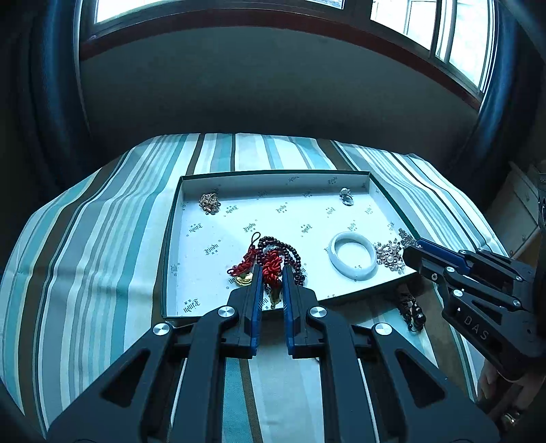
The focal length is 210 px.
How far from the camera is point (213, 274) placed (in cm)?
22.6

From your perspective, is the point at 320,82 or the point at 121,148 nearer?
the point at 320,82

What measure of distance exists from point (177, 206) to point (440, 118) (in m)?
1.215

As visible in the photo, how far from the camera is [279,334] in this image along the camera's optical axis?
0.619 feet

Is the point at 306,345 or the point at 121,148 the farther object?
the point at 121,148

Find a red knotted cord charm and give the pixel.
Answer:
[272,262]

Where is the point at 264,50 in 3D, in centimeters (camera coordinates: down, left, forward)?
(-56.3, 2.7, 52.5)

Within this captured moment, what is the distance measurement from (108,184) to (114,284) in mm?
277

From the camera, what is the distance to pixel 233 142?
482 millimetres

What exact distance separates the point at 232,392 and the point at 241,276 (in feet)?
0.411

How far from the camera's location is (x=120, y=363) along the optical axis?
0.141ft

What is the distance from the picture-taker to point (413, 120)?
2.451 ft

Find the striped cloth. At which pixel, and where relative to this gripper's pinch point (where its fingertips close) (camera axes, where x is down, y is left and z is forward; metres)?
(102, 239), offset (-0.008, 0.249, 0.104)

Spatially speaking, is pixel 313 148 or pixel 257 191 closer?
pixel 257 191

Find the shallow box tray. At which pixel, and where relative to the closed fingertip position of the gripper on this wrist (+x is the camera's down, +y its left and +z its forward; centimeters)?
(273, 177), offset (-10.3, -0.2, 19.7)

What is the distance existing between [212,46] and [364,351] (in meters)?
0.783

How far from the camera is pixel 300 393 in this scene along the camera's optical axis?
0.481 ft

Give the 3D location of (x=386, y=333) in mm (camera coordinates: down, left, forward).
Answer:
(42, -43, 62)

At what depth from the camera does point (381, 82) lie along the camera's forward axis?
2.047 ft

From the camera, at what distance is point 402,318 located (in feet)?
0.667
